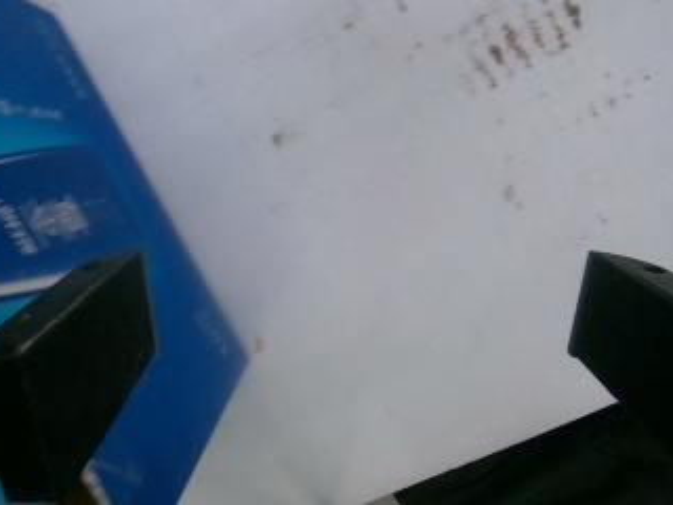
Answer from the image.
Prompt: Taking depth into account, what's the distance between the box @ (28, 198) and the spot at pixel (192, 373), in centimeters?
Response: 11.2 cm

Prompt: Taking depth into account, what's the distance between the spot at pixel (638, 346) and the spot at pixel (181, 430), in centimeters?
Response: 18.2 cm

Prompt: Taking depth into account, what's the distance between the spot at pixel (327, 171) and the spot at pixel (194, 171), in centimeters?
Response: 8.2 cm

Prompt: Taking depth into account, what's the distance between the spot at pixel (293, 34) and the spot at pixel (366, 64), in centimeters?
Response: 4.6 cm

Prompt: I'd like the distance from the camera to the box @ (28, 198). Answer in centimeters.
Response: 17.0 cm

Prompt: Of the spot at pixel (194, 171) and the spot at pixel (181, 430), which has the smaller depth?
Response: The spot at pixel (181, 430)

